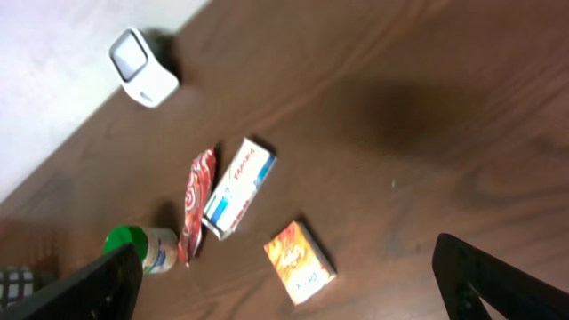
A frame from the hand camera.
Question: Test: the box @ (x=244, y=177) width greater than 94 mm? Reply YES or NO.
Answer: NO

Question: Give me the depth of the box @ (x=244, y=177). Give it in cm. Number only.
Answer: 37.8

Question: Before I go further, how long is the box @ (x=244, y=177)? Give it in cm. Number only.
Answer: 12.9

